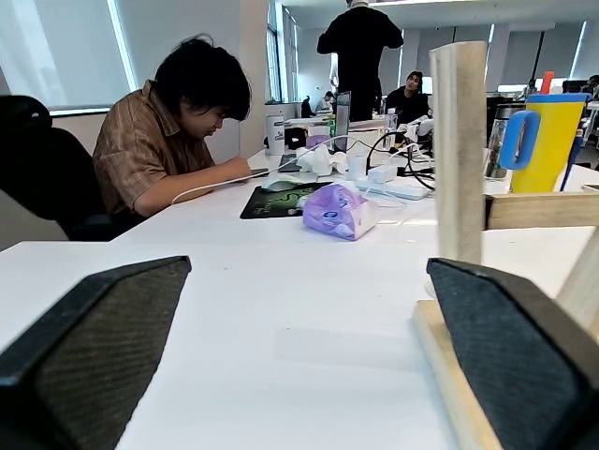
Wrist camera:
From where this photo was taken, how far away is the point at x=391, y=391?
Roughly 23.0 centimetres.
From where this photo was taken, how far away is the point at x=461, y=308?
Roughly 7.5 centimetres.
From where this photo was taken, how far away is the point at x=359, y=435?
Roughly 20.1 centimetres.
From where this photo was taken, how far away is the point at x=308, y=297?
Roughly 34.7 centimetres.
